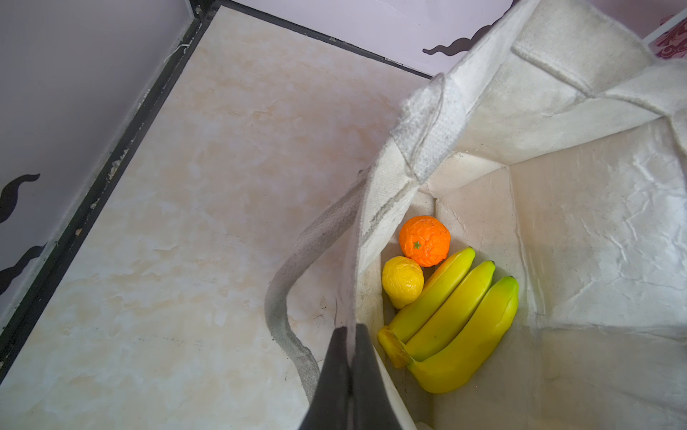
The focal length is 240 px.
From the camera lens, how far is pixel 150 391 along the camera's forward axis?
250 mm

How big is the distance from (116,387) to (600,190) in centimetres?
49.3

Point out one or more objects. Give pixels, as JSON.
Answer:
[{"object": "cream strap handle", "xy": [276, 298]}]

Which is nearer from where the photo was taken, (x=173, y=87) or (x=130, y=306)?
(x=130, y=306)

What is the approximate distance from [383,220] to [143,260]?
31.7cm

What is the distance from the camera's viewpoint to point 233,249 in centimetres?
31.5

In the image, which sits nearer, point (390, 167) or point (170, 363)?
point (390, 167)

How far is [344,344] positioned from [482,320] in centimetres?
25.3

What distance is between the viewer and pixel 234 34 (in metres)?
0.442

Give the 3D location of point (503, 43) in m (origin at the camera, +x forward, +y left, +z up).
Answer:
(0.119, -0.078, 0.076)

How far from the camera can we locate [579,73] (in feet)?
0.443

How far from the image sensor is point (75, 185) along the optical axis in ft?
1.085

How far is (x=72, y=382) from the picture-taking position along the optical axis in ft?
0.786

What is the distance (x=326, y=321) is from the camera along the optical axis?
0.313 meters

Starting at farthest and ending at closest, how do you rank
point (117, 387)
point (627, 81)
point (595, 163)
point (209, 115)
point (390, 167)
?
point (209, 115), point (117, 387), point (595, 163), point (627, 81), point (390, 167)

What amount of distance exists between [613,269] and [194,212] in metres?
0.452

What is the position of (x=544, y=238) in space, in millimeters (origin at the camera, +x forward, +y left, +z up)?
(253, -209, -32)

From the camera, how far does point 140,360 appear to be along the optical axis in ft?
0.842
